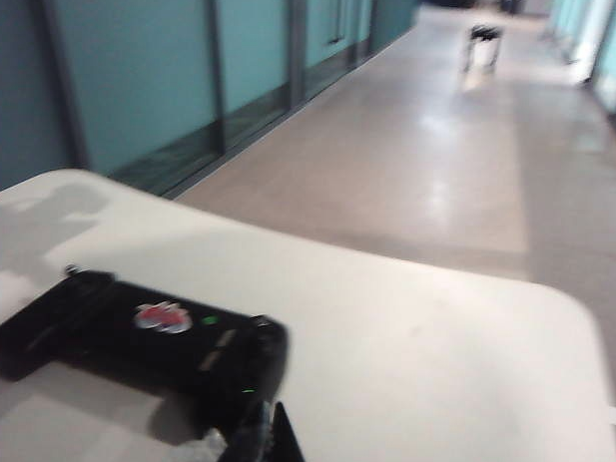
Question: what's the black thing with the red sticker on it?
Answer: it looks like a handheld game-style controller.

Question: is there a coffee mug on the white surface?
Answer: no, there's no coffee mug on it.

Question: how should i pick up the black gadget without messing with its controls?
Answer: grip it gently by the sides of its body and keep clear of the sticks and buttons.

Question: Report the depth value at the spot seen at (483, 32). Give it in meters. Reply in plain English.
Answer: Estimated at 4.7m.

